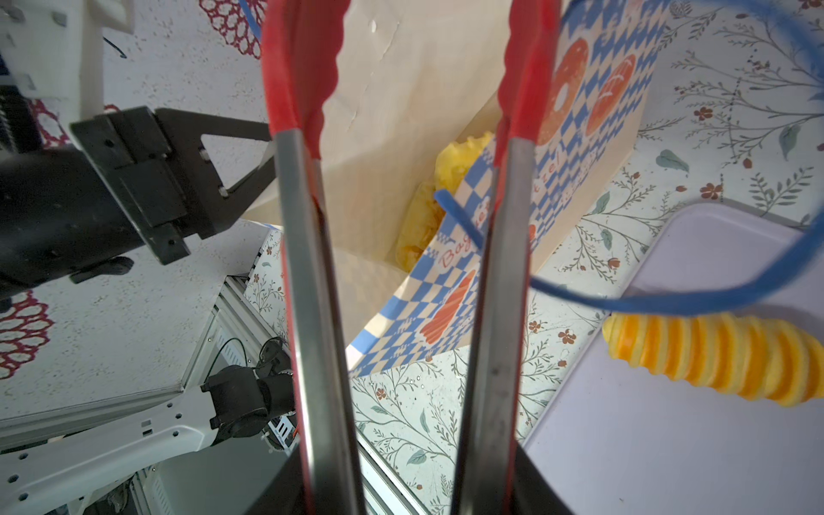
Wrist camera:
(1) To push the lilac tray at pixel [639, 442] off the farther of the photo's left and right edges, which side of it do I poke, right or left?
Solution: Right
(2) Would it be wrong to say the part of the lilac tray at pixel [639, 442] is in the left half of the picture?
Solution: Yes
